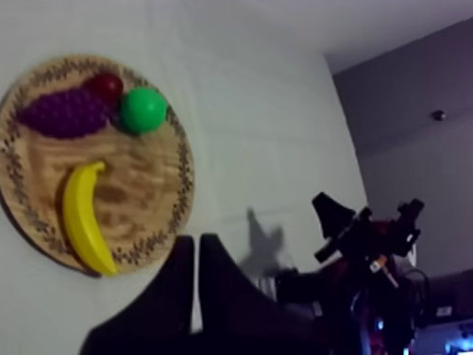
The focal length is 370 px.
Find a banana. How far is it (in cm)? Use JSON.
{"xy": [89, 245], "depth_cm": 41.4}
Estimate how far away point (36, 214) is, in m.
0.42
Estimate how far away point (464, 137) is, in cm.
119.8
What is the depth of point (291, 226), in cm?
79.8
